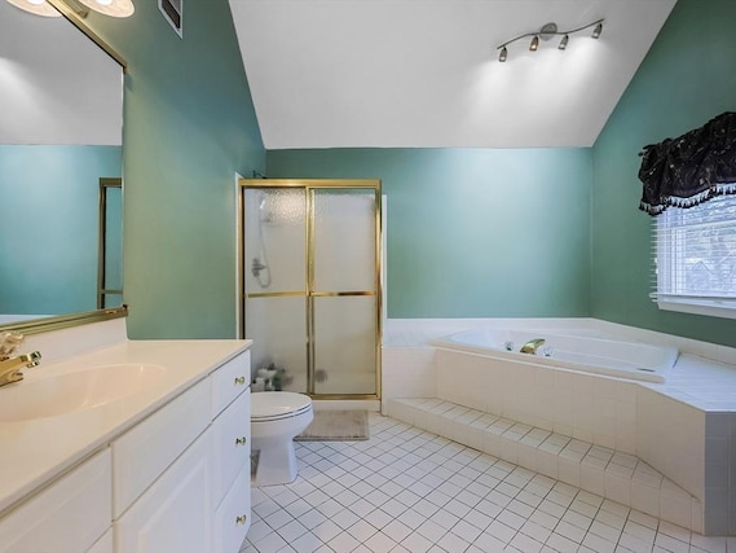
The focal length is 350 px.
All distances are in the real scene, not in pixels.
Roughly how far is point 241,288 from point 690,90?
3.44 metres

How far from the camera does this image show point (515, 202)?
3.48 m

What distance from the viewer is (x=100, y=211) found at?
1.22 m

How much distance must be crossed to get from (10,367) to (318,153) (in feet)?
9.97

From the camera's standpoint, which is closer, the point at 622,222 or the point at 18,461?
the point at 18,461

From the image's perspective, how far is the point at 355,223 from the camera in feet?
9.16

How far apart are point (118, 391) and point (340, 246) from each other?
76.8 inches

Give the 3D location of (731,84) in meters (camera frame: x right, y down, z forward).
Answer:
(2.16, -1.14, 2.09)

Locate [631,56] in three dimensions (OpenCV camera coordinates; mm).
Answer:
(2063, -1722, 2739)

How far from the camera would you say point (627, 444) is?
187cm

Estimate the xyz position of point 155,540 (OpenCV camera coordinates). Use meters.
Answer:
(-0.47, 0.59, 0.76)

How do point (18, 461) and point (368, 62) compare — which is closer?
point (18, 461)

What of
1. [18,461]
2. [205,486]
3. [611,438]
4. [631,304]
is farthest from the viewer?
[631,304]

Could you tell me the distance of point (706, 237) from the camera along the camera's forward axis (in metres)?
2.31

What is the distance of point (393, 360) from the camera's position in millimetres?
2683

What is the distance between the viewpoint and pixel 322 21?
2.51 m

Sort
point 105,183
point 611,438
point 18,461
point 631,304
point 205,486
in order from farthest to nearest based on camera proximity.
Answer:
point 631,304 → point 611,438 → point 105,183 → point 205,486 → point 18,461

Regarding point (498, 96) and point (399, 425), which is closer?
point (399, 425)

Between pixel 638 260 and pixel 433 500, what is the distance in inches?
99.6

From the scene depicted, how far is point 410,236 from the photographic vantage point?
3489mm

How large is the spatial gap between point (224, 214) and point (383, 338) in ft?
5.00

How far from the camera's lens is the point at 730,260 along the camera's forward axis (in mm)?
2152

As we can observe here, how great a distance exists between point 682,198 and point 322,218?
8.21 ft
